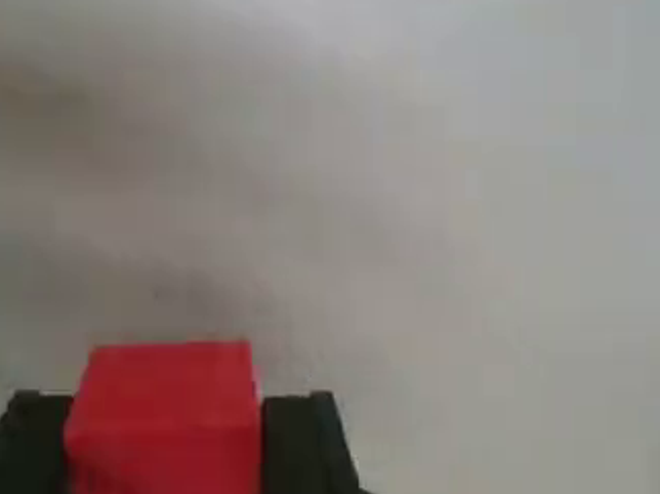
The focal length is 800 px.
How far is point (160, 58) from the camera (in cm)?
19.9
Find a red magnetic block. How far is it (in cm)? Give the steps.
Pixel: (162, 429)
Opposite edges: (73, 471), (259, 464)
Span in pixels = √((259 - 73)² + (471 - 464)²) = 186 px
True span ≈ 2.9 cm
Distance from the camera = focal length · true span / span in pixels = 800 · 2.9 / 186 = 12.5 cm
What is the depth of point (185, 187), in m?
0.209
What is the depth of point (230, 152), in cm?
20.7
